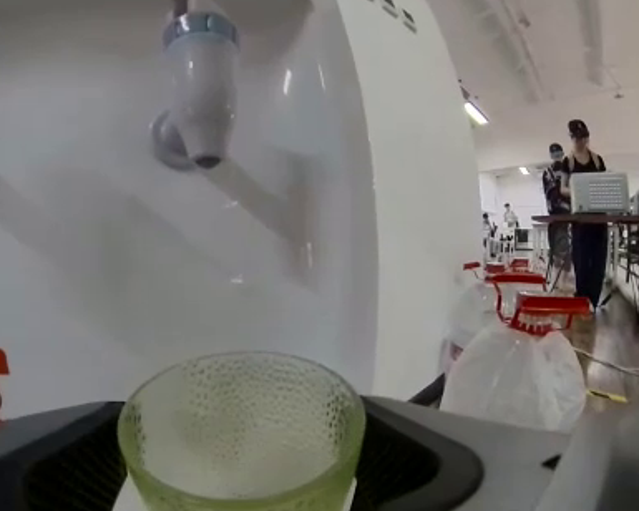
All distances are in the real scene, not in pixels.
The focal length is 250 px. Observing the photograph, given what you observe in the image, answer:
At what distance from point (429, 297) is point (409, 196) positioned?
30.1cm

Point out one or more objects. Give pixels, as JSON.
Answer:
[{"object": "blue tap", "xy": [195, 97]}, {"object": "white water dispenser", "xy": [39, 231]}]

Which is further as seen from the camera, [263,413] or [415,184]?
[415,184]

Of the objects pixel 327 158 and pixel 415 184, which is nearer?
pixel 327 158

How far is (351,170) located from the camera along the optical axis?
1.825 feet

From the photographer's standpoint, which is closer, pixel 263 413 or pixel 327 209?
pixel 263 413

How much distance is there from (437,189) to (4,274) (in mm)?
961

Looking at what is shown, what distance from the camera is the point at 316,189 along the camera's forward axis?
0.490 meters

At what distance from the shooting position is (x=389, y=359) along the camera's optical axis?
0.647 metres

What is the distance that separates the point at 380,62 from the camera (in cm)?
67.7

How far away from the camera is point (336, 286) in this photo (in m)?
0.519

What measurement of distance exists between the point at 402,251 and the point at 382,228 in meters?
0.098

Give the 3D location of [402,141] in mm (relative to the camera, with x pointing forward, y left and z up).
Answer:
(699, -242, 314)

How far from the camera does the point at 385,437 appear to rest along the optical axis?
7.3cm

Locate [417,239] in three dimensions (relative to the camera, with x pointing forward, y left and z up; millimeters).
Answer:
(717, -272, 45)

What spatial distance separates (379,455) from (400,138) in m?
0.762

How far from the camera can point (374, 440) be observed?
77 millimetres

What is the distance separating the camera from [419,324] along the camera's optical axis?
0.734 meters
